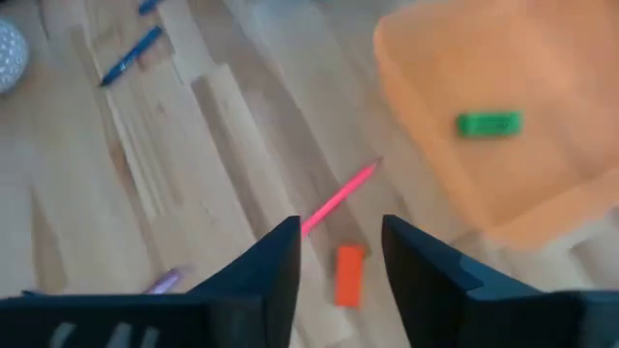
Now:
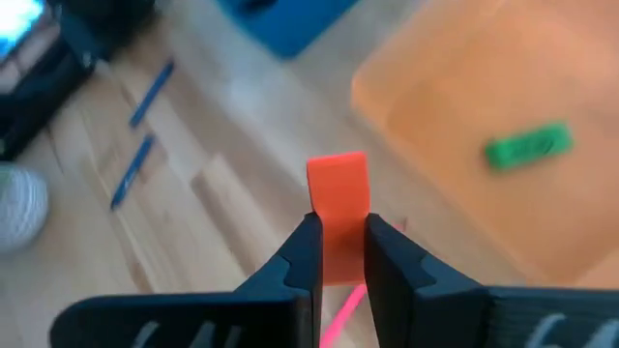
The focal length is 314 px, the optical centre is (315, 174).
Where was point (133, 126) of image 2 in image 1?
[141, 12]
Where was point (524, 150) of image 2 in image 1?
[487, 125]
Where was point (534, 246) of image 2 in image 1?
[472, 200]
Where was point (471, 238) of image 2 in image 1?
[428, 184]
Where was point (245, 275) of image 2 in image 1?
[227, 175]
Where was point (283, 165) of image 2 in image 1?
[286, 89]
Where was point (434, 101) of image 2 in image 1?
[430, 70]
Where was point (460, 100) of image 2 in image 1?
[450, 75]
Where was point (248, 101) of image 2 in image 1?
[266, 23]
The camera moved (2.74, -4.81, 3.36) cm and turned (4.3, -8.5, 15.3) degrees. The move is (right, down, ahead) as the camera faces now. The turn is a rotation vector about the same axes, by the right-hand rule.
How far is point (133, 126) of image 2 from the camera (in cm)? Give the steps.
Match in image 1: (141, 12)
Lens distortion: small
Without the rotation = (141, 12) rotated by (-4.3, 8.5, -15.3) degrees = (172, 91)
Disparity in x = 172 - 133 = 39 px
Pixels from centre = 172 - 315 = -143 px
Depth = (focal length * move right - pixels from centre * move ahead) / disparity = (314 * 2.74 - (-143) * 3.36) / 39 = (860.36 - (-480.48)) / 39 = 1340.84 / 39 = 34.4 cm
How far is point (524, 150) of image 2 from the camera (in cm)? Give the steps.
Match in image 1: (487, 125)
Lens distortion: small
Without the rotation = (487, 125) rotated by (-4.3, 8.5, -15.3) degrees = (531, 92)
Disparity in y = 92 - 150 = -58 px
Pixels from centre = 92 - 174 = -82 px
Depth = (focal length * move down - pixels from centre * move ahead) / disparity = (314 * (-4.81) - (-82) * 3.36) / (-58) = (-1510.34 - (-275.52)) / (-58) = -1234.82 / (-58) = 21.3 cm
